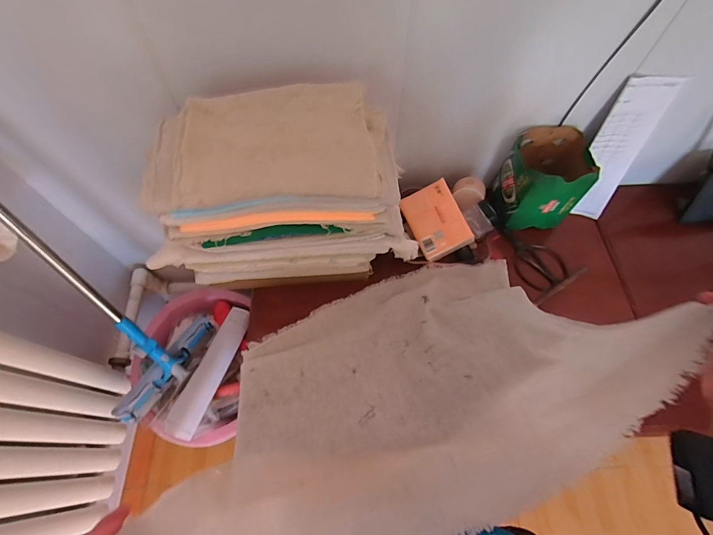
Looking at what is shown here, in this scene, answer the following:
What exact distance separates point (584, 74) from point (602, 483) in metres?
1.292

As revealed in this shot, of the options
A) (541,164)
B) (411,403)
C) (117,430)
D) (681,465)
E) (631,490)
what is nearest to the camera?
(681,465)

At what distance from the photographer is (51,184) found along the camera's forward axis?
0.841m

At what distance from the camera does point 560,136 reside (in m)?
0.739

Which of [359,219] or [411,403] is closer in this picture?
[359,219]

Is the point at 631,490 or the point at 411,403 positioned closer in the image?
the point at 411,403

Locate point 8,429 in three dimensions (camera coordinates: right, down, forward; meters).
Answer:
(-0.626, 0.292, 0.656)

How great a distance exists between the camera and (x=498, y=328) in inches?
25.87

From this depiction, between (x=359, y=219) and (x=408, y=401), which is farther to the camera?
(x=408, y=401)

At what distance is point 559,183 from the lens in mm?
676

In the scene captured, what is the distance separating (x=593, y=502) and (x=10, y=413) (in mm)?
1517

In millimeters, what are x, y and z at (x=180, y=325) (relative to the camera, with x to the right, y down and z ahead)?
(-508, 167, 1050)

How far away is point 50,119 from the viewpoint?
647mm

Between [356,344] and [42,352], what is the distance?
0.654 m

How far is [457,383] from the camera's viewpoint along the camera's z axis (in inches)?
25.58

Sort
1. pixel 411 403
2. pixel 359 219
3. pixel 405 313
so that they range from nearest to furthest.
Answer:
pixel 359 219, pixel 411 403, pixel 405 313

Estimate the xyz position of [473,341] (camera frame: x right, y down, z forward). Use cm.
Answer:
(21.2, 13.4, 65.8)

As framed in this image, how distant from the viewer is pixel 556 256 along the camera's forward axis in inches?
31.57

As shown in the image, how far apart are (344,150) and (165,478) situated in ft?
4.286

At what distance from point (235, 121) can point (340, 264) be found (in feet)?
0.944

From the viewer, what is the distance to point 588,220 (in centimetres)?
84.5

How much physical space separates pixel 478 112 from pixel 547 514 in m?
1.204

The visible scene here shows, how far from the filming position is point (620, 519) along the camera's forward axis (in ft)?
3.906
